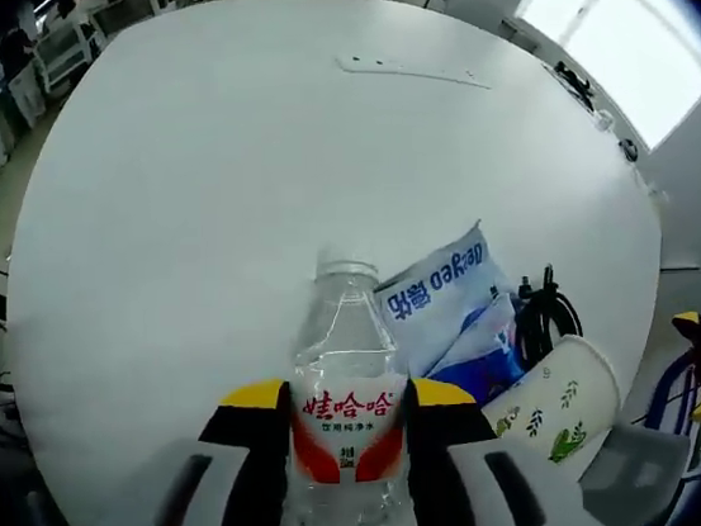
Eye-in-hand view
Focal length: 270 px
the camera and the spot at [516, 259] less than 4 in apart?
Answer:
No.
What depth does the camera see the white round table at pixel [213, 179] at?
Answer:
180 mm.
